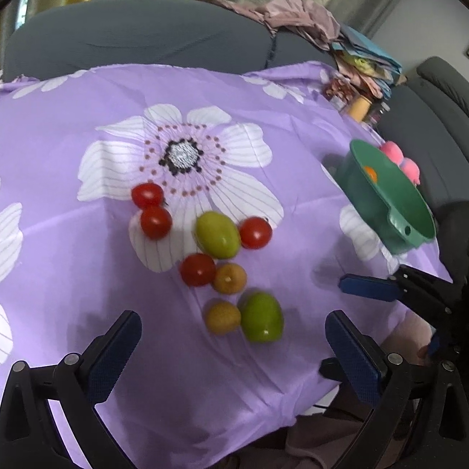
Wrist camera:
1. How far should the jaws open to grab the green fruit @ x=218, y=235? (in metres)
0.035 m
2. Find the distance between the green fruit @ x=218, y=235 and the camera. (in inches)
7.0 in
